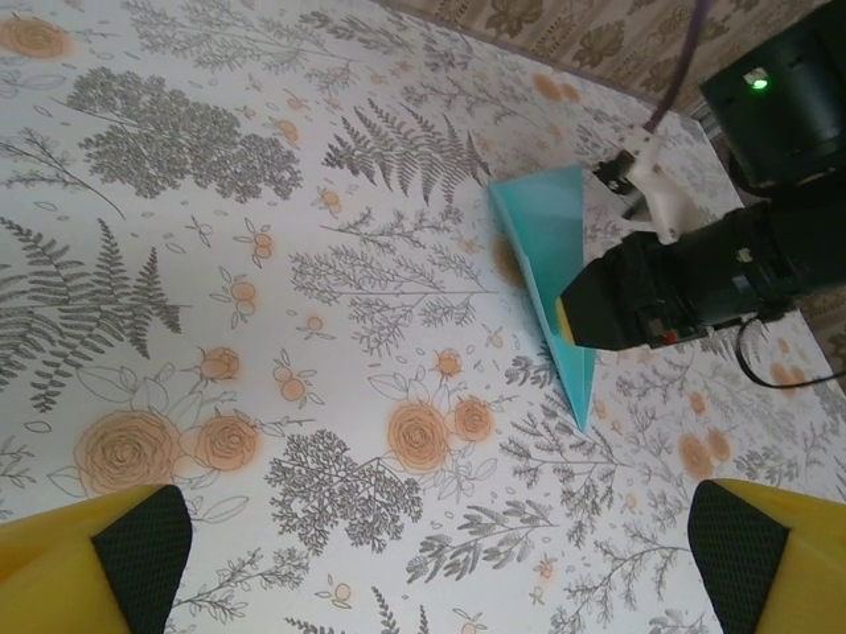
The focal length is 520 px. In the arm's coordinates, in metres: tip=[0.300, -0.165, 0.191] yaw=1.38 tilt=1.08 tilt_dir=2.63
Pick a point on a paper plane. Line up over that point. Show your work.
Paper plane: pixel (545, 252)
Where the gripper would land: (233, 576)
Offset right in the picture ≈ 0.184 m
Offset up in the picture ≈ 0.228 m
Picture right, in the arm's axes = (cos(yaw), sin(yaw)) = (cos(1.38), sin(1.38)) = (0.190, 0.982)
Picture up, in the arm's axes = (-sin(yaw), cos(yaw)) = (-0.982, 0.190)
Move = offset right × picture right + offset up × picture up = 0.184 × (0.190, 0.982) + 0.228 × (-0.982, 0.190) = (-0.189, 0.224) m
Goal = tip + move = (0.300, -0.165) + (-0.189, 0.224) = (0.111, 0.059) m
Distance to move = √((-0.189)² + 0.224²) = 0.293 m
Lined up before moving (within 0.02 m)? 0.293 ≥ 0.02, so no
